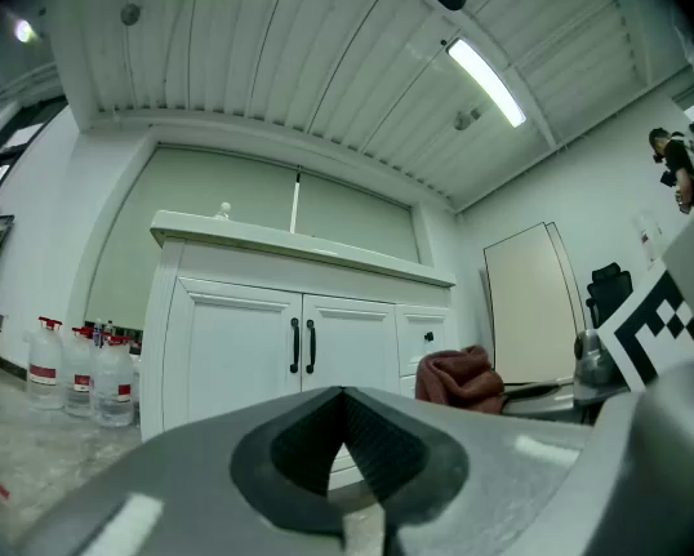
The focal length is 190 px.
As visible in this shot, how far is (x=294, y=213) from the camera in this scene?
1953 mm

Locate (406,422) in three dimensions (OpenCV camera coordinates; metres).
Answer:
(0.024, 0.057, 0.064)

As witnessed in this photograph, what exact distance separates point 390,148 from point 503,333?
8.919ft

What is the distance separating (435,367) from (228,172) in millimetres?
2437

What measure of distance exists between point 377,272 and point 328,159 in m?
2.113

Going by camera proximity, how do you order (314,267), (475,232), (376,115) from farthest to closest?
(475,232), (376,115), (314,267)

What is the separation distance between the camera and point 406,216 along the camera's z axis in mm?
2814

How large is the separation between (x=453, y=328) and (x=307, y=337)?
0.589 metres

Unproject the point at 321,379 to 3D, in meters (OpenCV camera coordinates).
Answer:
(-0.058, 0.240, 0.420)

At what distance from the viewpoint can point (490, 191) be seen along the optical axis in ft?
8.290

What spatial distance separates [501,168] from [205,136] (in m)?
3.884

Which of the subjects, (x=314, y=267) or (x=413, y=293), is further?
(x=413, y=293)

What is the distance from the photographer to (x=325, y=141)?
2.127 meters

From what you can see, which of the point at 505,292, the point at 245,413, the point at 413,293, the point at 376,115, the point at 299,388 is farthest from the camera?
the point at 505,292

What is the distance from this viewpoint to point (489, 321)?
92.85 inches

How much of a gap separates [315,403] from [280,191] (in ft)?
7.385

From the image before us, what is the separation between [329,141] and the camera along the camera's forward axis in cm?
215.0

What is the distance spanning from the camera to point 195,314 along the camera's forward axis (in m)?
0.337

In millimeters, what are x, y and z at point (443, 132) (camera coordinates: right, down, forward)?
(1171, -1782, 1952)

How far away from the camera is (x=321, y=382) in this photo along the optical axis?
41.7cm

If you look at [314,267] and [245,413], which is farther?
[314,267]

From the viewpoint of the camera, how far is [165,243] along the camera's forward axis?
0.339 metres

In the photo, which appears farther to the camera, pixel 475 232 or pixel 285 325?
pixel 475 232
